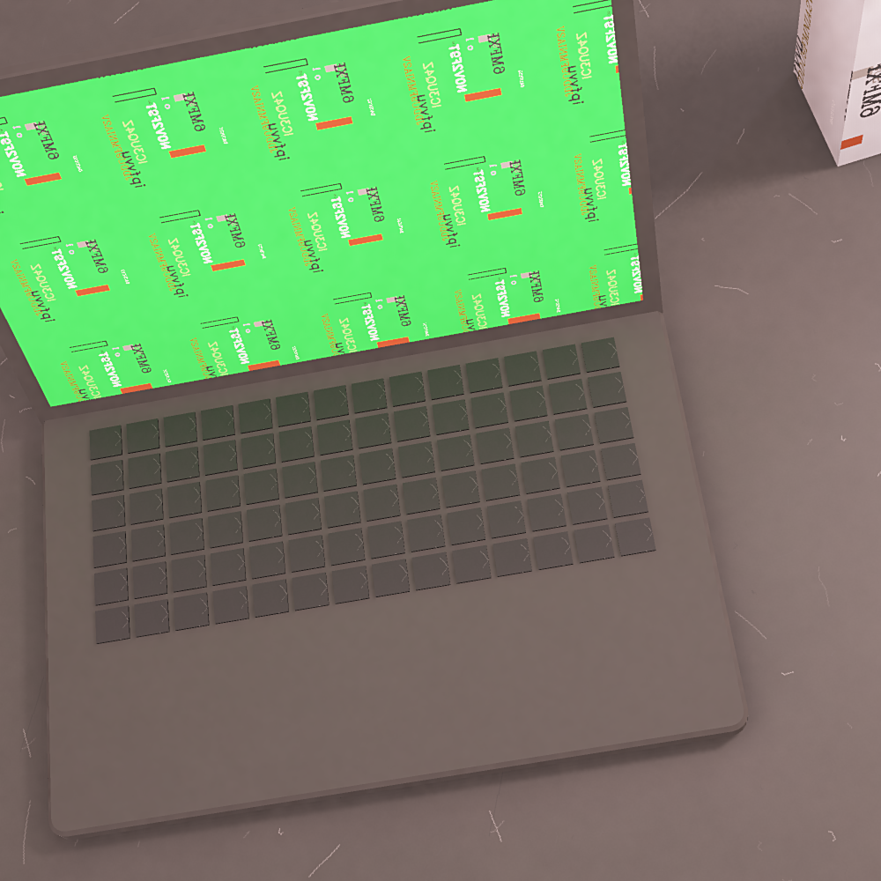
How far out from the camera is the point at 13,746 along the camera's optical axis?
2.370ft

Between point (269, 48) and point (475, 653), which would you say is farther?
point (475, 653)

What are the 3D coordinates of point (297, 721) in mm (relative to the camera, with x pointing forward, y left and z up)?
(696, 64, -126)

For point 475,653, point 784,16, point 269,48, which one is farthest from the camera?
point 784,16

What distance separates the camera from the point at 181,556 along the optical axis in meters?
0.737

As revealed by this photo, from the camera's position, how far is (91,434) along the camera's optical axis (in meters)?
0.769

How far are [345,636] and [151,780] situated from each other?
107 millimetres

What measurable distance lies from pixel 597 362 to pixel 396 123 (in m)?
0.159

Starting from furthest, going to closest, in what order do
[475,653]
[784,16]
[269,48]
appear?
[784,16], [475,653], [269,48]

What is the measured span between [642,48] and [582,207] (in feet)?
0.561

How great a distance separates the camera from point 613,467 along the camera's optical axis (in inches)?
28.47

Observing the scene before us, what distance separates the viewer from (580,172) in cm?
69.1

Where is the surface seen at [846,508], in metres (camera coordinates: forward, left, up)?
(0.713, -0.186, -0.031)

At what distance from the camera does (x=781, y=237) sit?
0.775 m

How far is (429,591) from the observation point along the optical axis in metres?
0.712

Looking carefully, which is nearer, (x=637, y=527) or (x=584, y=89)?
(x=584, y=89)

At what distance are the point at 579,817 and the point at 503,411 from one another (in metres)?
0.193

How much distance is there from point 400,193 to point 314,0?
23.8cm

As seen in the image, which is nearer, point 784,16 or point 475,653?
point 475,653

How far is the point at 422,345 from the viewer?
76.0 cm

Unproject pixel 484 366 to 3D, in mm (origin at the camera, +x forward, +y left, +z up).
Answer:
(754, -21, 36)

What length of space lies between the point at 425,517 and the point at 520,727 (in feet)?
0.358

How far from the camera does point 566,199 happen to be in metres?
0.701
